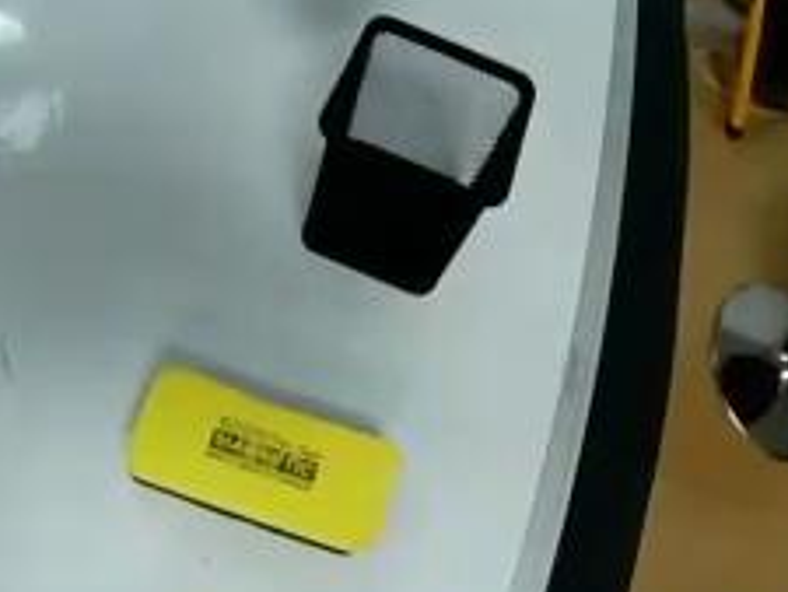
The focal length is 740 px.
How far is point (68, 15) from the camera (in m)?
0.414
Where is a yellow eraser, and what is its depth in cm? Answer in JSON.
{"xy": [222, 446], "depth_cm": 29.9}
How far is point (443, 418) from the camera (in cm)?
34.4
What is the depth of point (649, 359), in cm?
37.4
